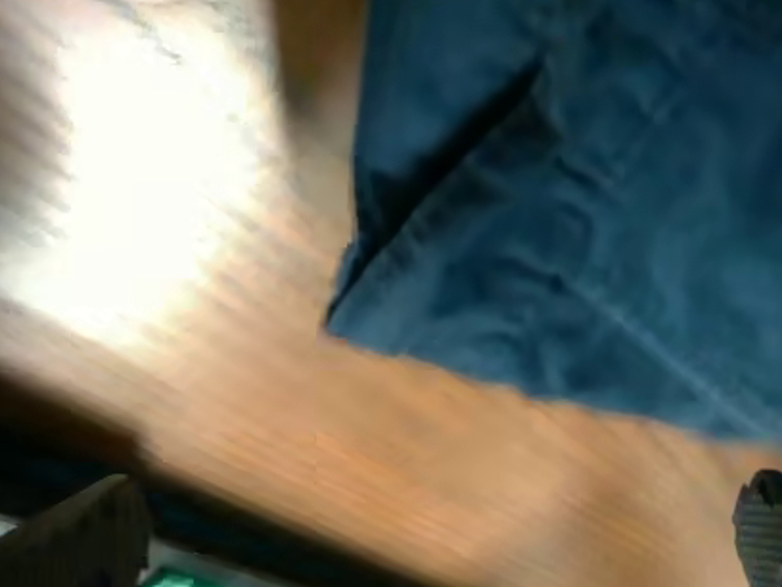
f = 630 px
Which direction along each gripper axis, and how far, to get the fingertips on the fabric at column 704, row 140? No need to be exact. Tell me briefly.
Answer: Travel 6 centimetres right, 4 centimetres up and 7 centimetres forward.
